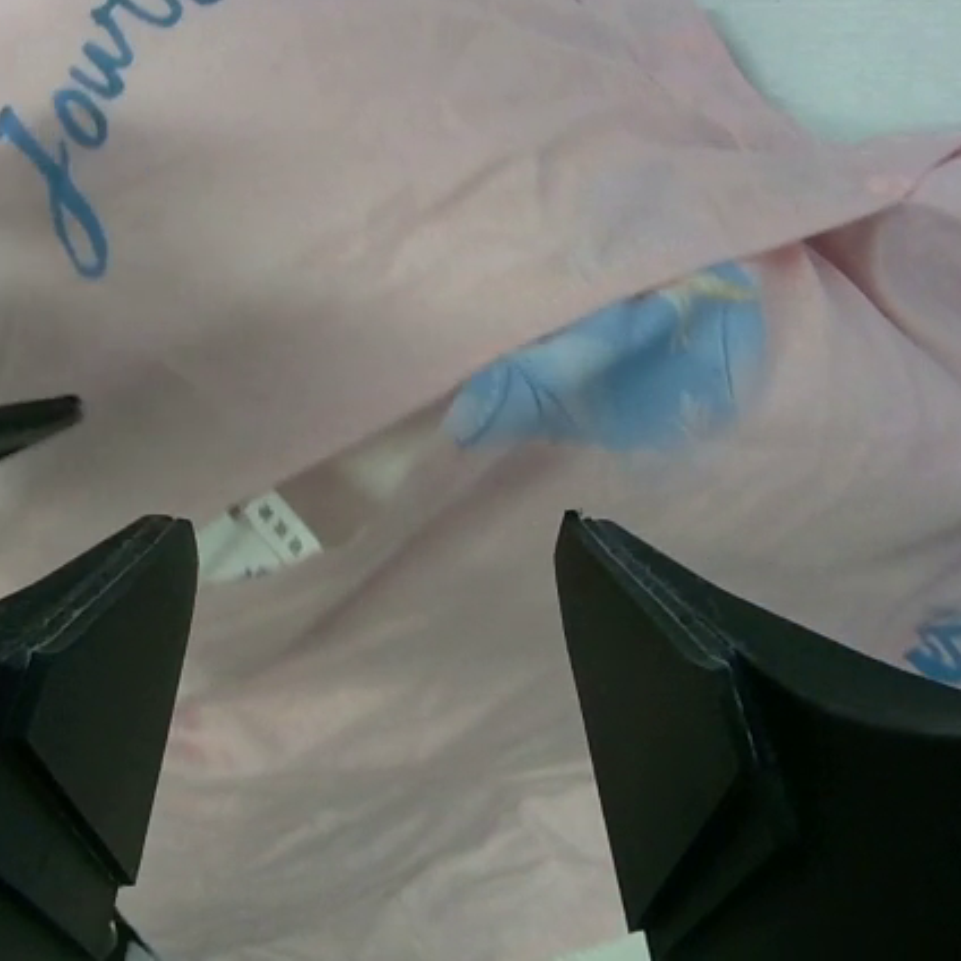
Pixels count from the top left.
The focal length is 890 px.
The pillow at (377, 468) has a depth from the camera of 22 cm.
